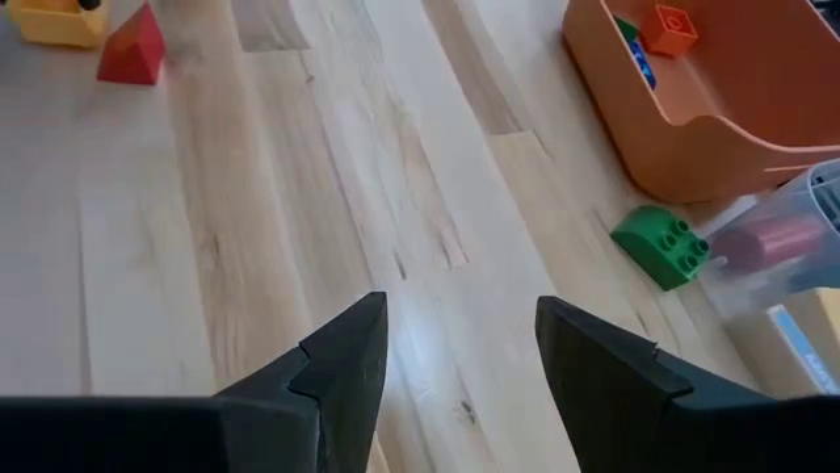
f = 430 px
Counting only the direction the gripper points, the red block at (135, 46) is ahead of the jaw tips by 139 mm.
The gap from the gripper tips to the green block at (654, 237) is around 190 mm.
The yellow block at (54, 21) lies ahead of the gripper tips, along the gripper axis, by 145 mm.
